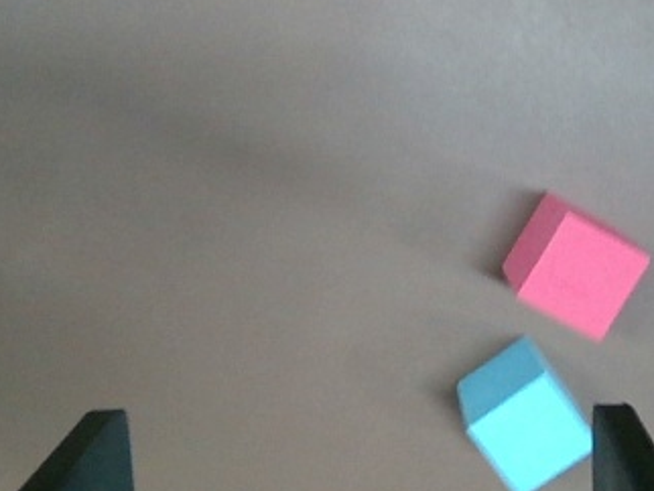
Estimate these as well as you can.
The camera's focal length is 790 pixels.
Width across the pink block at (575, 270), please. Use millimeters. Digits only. 74
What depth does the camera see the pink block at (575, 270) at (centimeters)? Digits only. 46.1
